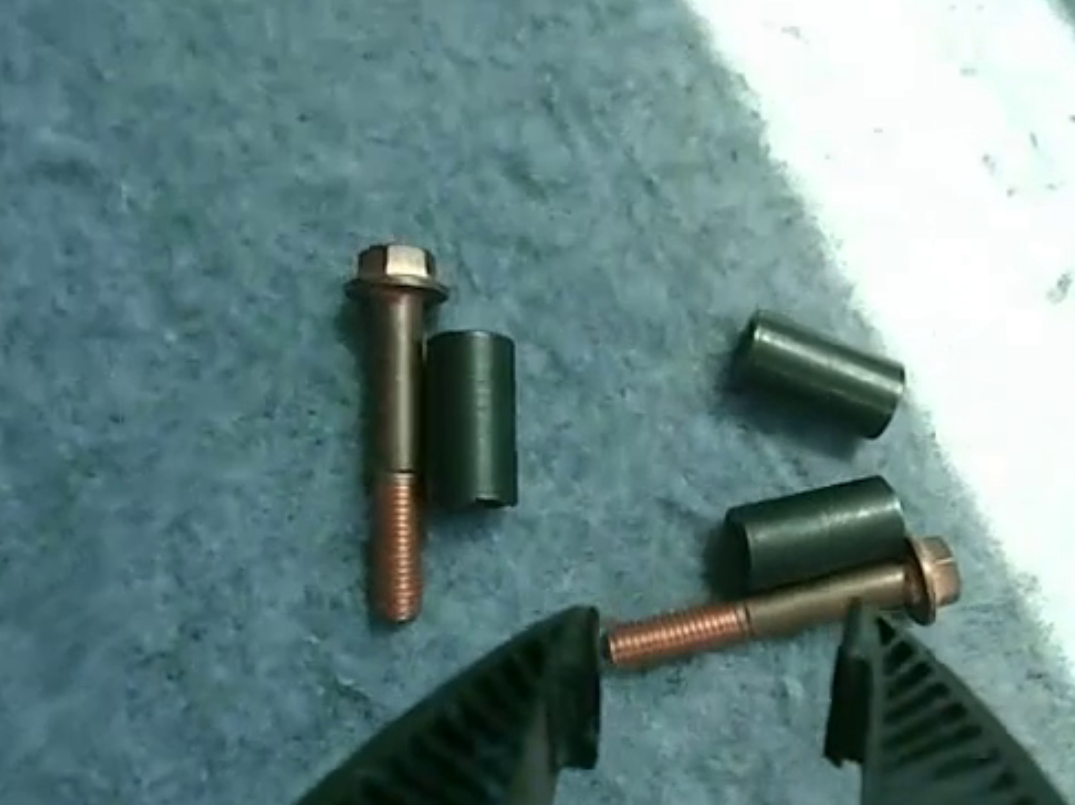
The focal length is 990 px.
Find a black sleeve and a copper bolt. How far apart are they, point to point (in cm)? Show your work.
Black sleeve: pixel (812, 534), depth ≈ 20.5 cm
Copper bolt: pixel (775, 613), depth ≈ 20.6 cm
Difference in the image plane ≈ 1.8 cm
Depth difference = 20.6 − 20.5 = 0.1 cm
Total distance = √(difference in the image plane² + depth difference²) = √(1.8² + 0.1²) = 1.8 cm
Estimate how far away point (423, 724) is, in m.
0.103
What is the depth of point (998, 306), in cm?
23.6
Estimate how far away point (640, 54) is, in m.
0.231
